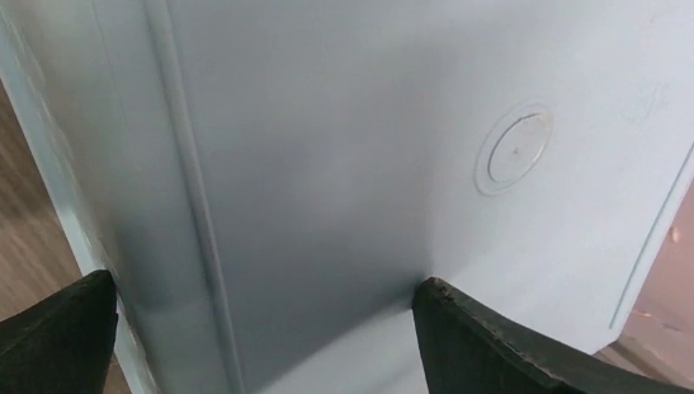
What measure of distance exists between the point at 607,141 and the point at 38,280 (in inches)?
6.98

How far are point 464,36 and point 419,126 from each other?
0.02 meters

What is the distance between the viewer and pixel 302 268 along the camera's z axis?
0.397 ft

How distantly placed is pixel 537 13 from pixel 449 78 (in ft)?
0.08

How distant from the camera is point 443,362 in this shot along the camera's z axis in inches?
4.95

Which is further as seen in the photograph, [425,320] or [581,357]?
[425,320]

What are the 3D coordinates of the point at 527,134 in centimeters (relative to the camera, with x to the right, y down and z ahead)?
(4.3, -1.5, 14.2)

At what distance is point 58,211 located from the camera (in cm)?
15.7

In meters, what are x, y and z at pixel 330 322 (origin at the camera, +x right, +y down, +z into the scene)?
(-0.004, 0.031, 0.135)

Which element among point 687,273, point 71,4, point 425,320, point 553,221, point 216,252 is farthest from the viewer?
point 687,273

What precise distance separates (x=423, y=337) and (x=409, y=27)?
76mm

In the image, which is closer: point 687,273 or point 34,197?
point 34,197

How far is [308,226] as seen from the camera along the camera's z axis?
116 millimetres

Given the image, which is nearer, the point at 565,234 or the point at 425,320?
the point at 425,320

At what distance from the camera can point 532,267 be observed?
0.17 metres

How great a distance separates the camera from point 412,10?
106mm

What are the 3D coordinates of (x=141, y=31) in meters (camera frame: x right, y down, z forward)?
(-0.031, -0.025, 0.081)

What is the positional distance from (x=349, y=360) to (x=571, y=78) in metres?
0.09

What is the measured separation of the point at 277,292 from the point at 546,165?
8.0cm

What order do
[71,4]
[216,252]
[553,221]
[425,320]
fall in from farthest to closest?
[553,221]
[425,320]
[216,252]
[71,4]

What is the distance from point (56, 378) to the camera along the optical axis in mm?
97

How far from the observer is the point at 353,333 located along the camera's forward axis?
0.14 m

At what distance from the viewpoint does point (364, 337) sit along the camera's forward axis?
14.6 cm
